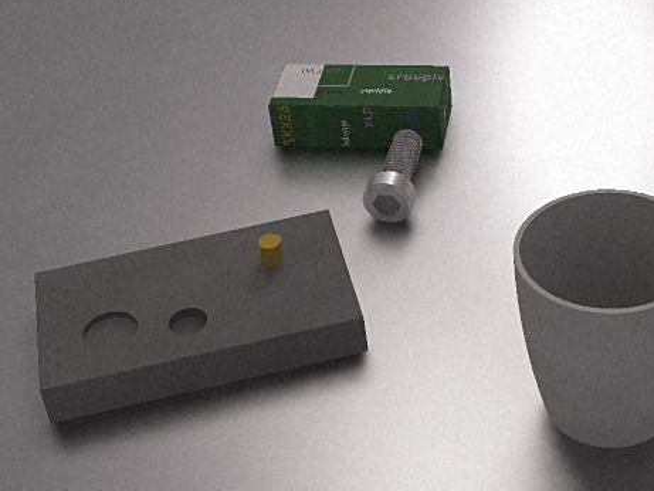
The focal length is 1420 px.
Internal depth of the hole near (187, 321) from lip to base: 0.5 cm
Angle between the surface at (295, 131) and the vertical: 0 degrees
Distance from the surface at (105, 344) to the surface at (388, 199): 15.7 cm
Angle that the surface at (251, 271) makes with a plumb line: 90 degrees
